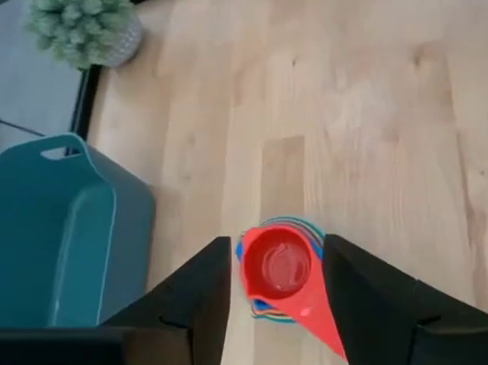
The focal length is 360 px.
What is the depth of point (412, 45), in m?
0.35
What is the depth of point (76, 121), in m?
0.55
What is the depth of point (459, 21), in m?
0.34
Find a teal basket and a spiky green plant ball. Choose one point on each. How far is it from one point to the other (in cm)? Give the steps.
Teal basket: at (35, 244), depth ≈ 46.6 cm
Spiky green plant ball: at (85, 20), depth ≈ 45.8 cm
Gap in the image plane ≈ 29.6 cm
Depth gap = 46.6 - 45.8 = 0.8 cm
Distance = sqrt(gap in the image plane^2 + depth gap^2) = sqrt(29.6^2 + 0.8^2) = 29.6 cm
